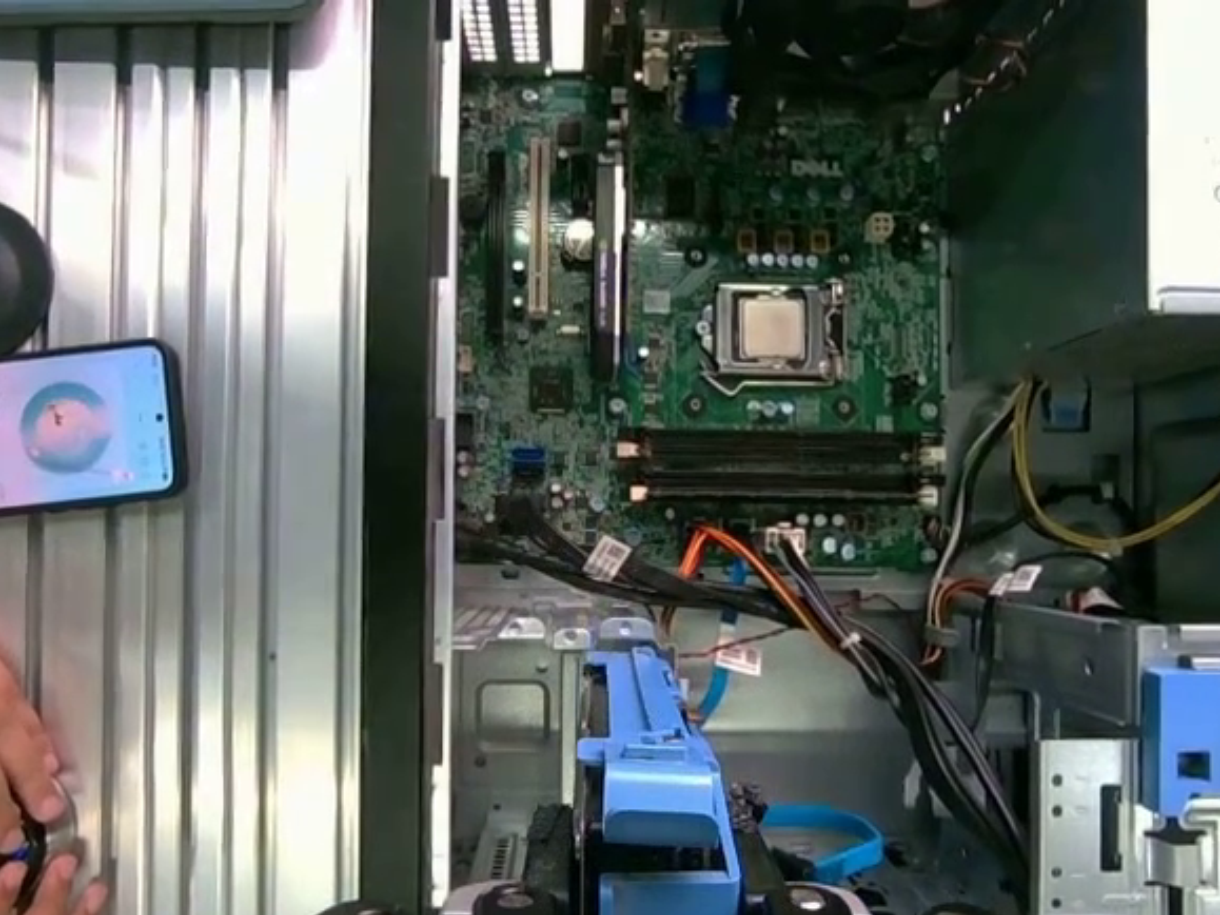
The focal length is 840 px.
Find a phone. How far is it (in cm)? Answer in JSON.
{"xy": [76, 426], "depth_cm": 40.9}
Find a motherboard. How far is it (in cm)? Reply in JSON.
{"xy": [700, 289], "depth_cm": 41.5}
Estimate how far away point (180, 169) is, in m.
0.426
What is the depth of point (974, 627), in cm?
38.3
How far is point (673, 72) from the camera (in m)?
0.399
